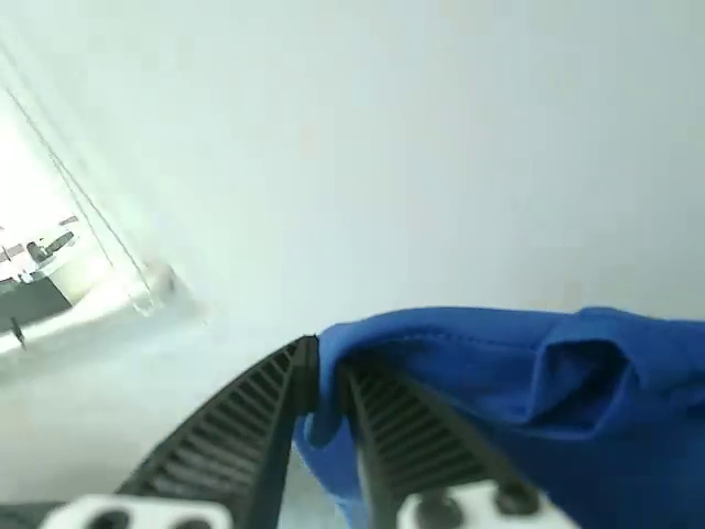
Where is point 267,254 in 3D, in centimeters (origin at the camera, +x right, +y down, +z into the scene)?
(-8.1, -1.1, 48.6)

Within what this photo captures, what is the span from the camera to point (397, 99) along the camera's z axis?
0.398 metres

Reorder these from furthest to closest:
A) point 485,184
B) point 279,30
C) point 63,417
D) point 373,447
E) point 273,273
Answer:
point 63,417, point 273,273, point 485,184, point 279,30, point 373,447

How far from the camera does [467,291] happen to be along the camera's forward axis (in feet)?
1.624

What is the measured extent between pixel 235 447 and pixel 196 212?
1.344 ft

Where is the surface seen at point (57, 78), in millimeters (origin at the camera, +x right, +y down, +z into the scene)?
(-249, -158, 423)

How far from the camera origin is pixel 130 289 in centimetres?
53.0

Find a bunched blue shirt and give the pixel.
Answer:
(519, 385)

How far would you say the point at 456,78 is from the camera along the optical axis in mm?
386

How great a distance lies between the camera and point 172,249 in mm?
496

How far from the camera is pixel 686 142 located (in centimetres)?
39.2

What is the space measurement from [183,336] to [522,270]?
1.199 ft

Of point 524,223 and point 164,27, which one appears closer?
point 164,27

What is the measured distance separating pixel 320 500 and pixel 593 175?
425mm

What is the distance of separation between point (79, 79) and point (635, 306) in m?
0.540

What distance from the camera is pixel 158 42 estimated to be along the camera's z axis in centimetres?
39.8

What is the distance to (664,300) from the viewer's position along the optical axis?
1.535 ft

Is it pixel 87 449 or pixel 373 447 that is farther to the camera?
pixel 87 449
